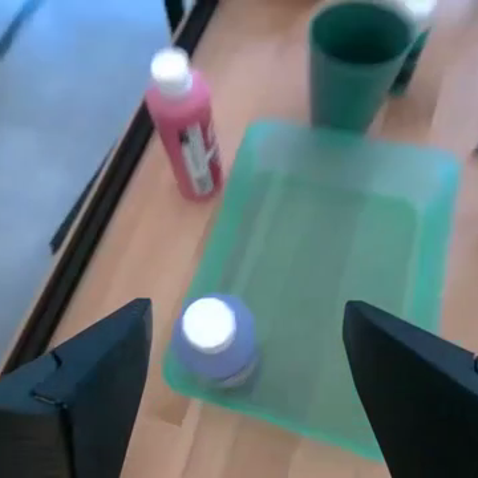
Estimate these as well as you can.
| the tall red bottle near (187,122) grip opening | 0.045 metres |
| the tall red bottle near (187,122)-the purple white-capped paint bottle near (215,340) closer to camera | the purple white-capped paint bottle |
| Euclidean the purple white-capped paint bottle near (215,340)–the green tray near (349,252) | 0.228 metres |
